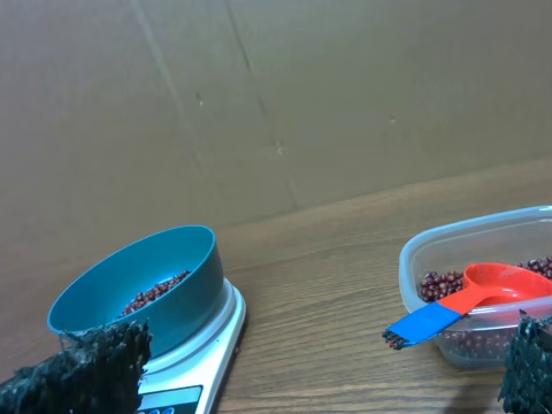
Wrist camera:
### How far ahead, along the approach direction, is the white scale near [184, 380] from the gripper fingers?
around 6.5 inches

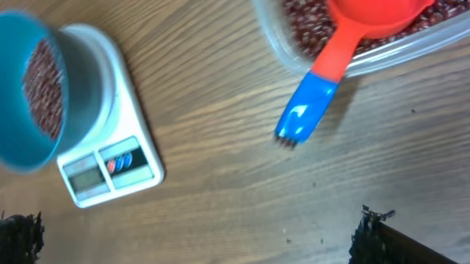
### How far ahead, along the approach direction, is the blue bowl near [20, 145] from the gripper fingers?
around 10.2 inches

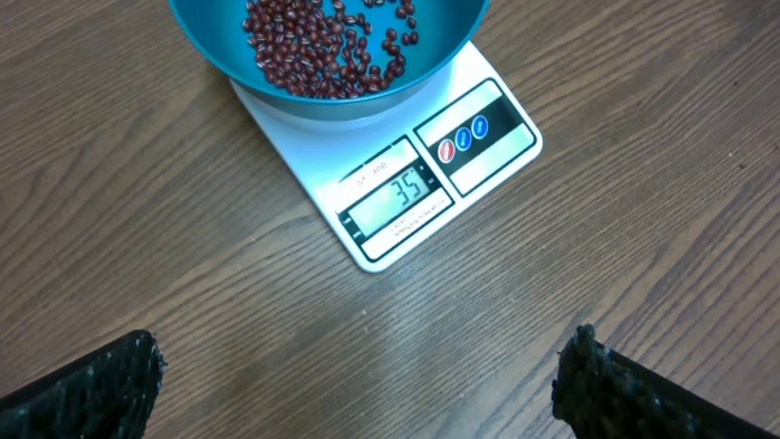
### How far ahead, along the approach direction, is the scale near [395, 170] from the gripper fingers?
around 7.3 inches

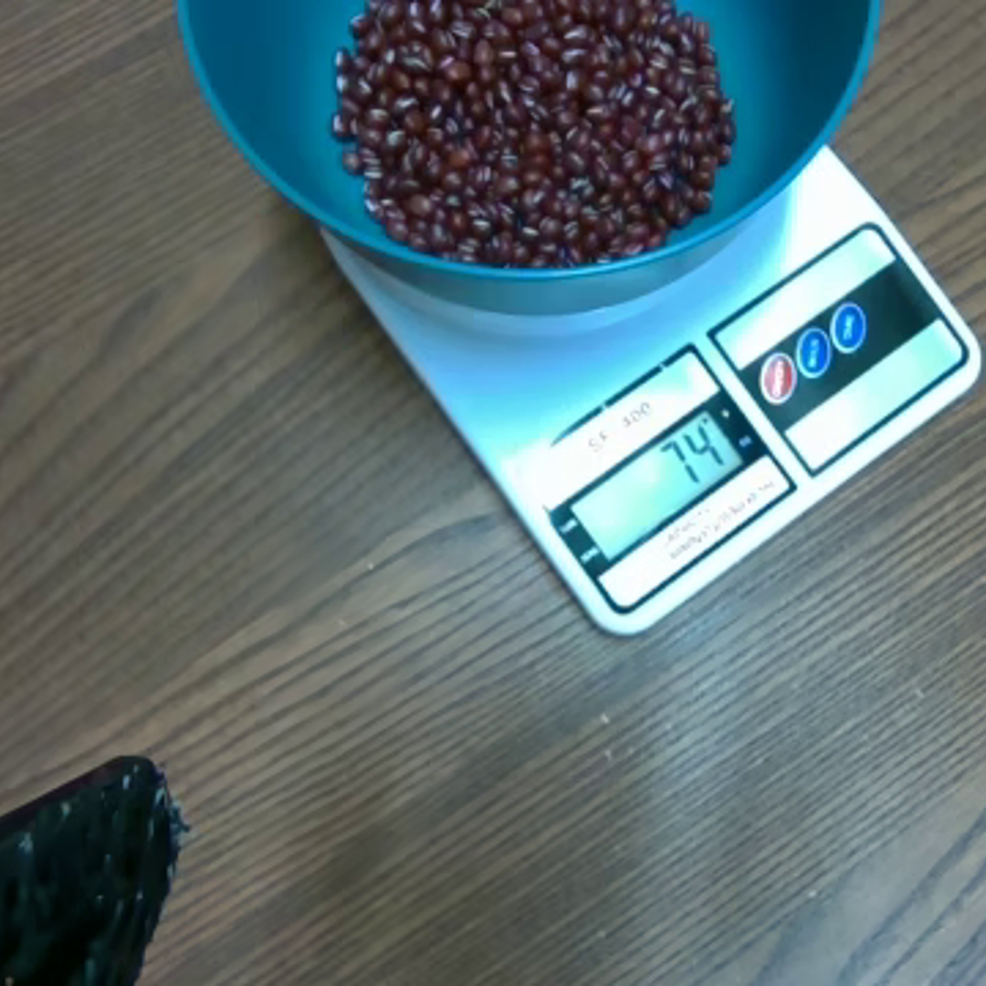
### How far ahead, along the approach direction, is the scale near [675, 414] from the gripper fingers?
around 7.3 inches

